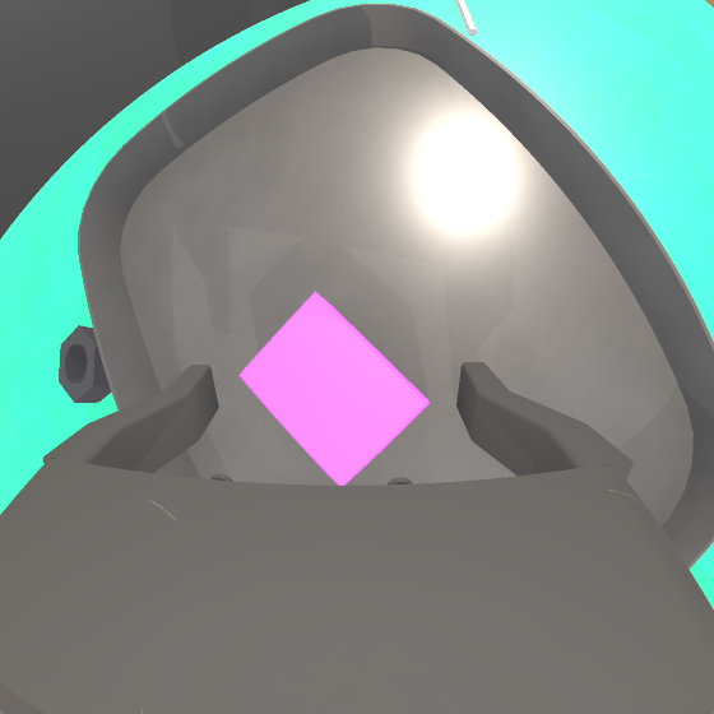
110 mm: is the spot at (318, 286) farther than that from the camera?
Yes
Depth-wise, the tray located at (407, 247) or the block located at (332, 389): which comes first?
The block
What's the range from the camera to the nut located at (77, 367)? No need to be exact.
Approx. 18 cm
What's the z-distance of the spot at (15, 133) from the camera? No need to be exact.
Approx. 30 cm
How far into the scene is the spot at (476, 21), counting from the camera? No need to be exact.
Approx. 16 cm
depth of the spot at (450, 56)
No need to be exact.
Approx. 14 cm
